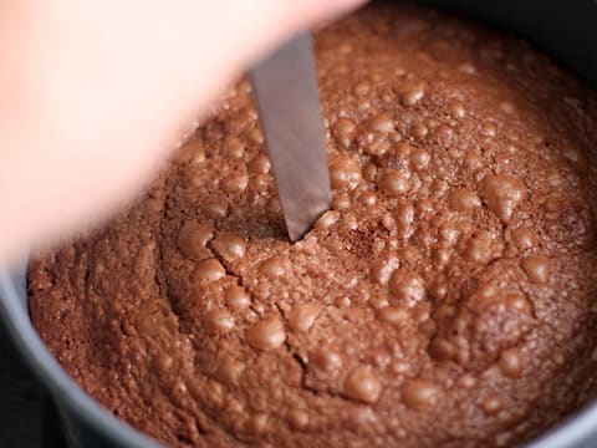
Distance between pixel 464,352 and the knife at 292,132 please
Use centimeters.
8.2 centimeters
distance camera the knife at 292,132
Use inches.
15.4 inches
